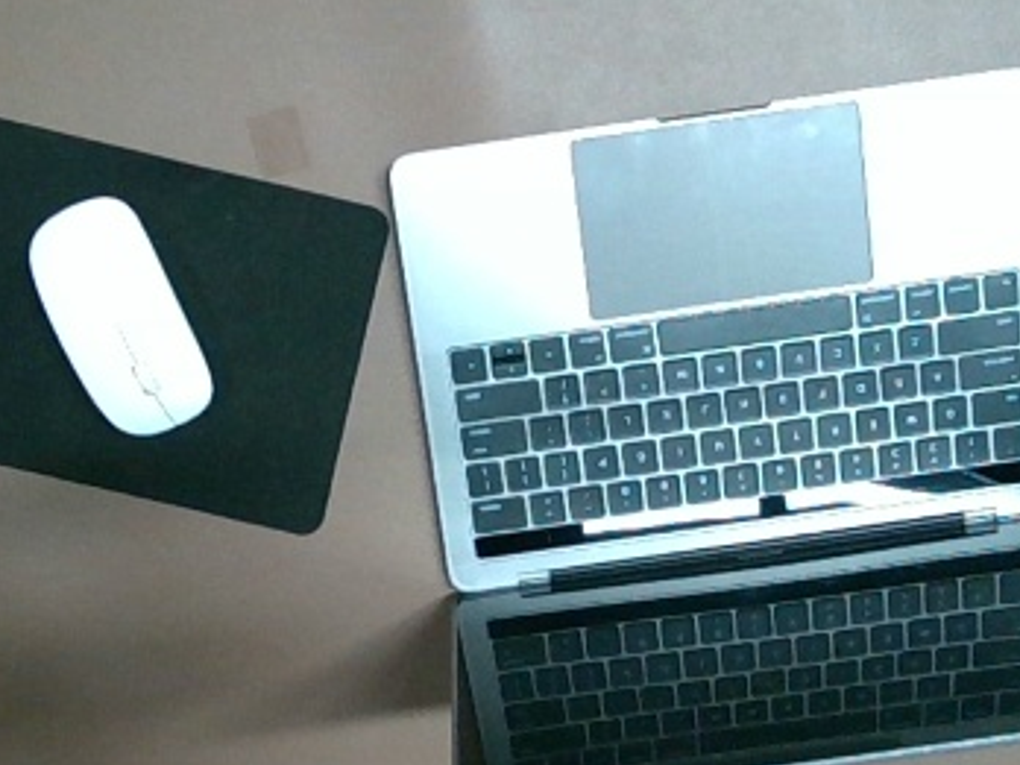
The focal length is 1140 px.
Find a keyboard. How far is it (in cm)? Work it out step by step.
Location: (892, 379)
Edges: (732, 309), (762, 497)
Size in the image = sqrt((762 - 732)**2 + (497 - 309)**2) = 190 px
True size ~ 9.2 cm
Distance = focal length * true size / size in the image = 1140 * 9.2 / 190 = 55.2 cm
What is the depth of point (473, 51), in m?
0.521
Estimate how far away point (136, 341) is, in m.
0.518
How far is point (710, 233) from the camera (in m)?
0.527
